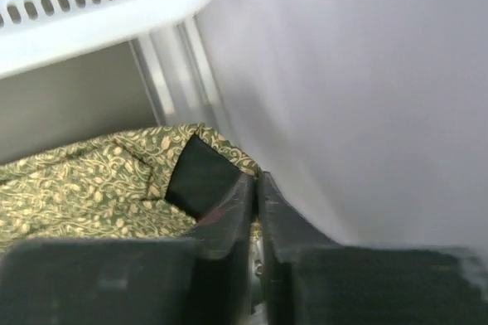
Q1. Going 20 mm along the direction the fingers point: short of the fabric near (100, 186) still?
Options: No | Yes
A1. Yes

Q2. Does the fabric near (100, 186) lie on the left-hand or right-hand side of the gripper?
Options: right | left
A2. left

